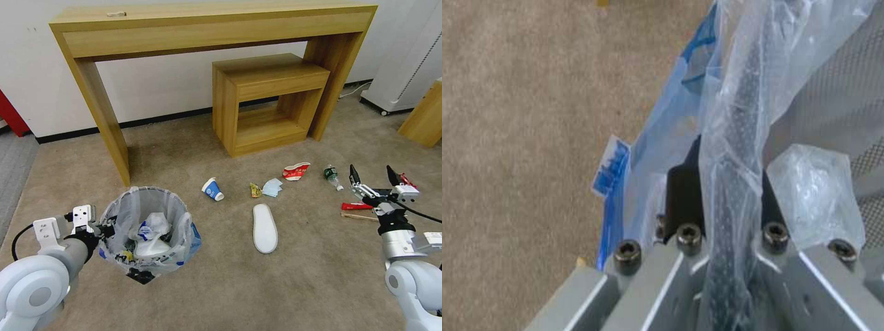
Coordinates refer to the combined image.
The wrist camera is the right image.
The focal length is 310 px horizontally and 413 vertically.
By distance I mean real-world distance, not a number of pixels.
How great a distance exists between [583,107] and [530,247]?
199 millimetres

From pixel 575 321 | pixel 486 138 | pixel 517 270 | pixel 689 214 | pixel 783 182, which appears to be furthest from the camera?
pixel 486 138

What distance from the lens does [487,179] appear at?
0.50m

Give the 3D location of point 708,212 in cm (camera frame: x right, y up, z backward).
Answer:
(1.6, -1.2, -10.4)

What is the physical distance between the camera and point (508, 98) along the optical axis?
557mm

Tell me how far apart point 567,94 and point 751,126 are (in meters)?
0.51

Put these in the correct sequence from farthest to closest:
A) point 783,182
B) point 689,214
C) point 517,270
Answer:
point 517,270 → point 783,182 → point 689,214

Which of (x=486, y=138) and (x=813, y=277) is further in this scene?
(x=486, y=138)

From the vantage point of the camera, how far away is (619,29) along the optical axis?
629 millimetres

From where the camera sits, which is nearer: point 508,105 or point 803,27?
point 803,27

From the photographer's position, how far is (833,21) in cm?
12.3

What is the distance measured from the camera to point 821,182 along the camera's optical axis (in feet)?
0.72

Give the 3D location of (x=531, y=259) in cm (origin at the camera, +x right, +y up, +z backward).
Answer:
(-19.0, -10.3, -46.5)

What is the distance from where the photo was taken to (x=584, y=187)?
20.02 inches

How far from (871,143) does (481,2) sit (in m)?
0.69

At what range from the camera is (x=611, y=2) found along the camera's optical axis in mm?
653

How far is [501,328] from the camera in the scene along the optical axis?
432 millimetres

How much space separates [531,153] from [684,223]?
0.47 meters

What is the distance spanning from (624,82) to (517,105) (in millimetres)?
187

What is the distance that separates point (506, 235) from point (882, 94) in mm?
484

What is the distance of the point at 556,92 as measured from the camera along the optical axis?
0.57 m

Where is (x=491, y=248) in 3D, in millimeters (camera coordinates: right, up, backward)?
(-249, -91, -467)

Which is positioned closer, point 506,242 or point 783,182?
point 783,182
